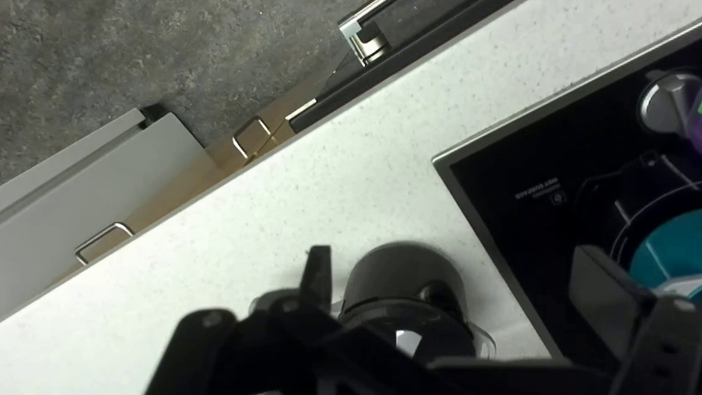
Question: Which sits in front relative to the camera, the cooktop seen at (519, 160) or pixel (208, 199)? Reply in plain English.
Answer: the cooktop seen at (519, 160)

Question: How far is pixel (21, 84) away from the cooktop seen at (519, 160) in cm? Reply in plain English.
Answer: Best guess: 160.9 centimetres.

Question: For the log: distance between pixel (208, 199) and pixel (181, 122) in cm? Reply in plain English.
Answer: It's about 108.9 centimetres.

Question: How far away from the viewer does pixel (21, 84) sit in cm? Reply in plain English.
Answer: Estimated at 142.0 centimetres.

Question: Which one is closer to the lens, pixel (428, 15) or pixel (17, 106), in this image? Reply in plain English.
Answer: Pixel (428, 15) is closer to the camera.

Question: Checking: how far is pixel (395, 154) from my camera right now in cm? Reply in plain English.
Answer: Estimated at 36.0 centimetres.

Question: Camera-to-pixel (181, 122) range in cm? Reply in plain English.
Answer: Depth: 139.5 centimetres.

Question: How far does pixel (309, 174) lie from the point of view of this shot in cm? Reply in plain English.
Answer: 37.9 centimetres from the camera.

